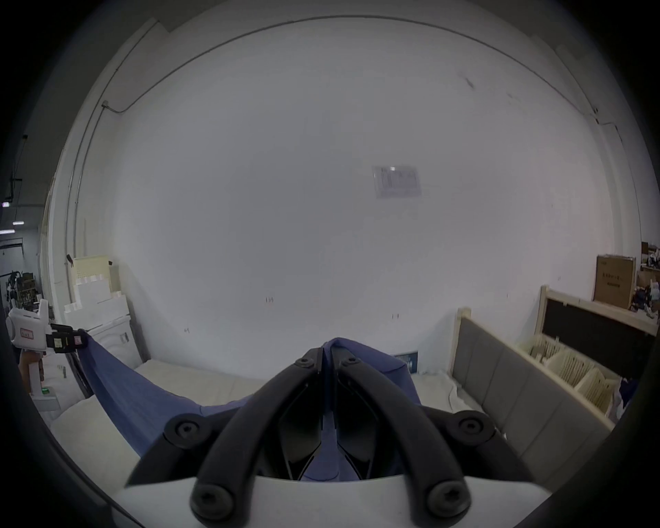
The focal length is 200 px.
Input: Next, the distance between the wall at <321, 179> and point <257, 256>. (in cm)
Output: approx. 48.5 cm
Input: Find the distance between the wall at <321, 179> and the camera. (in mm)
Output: approx. 866 mm
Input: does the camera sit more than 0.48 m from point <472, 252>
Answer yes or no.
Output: yes
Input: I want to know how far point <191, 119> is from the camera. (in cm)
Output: approx. 85.3 cm
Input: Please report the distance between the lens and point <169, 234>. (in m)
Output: approx. 0.938 m
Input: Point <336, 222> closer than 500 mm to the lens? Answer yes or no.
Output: no
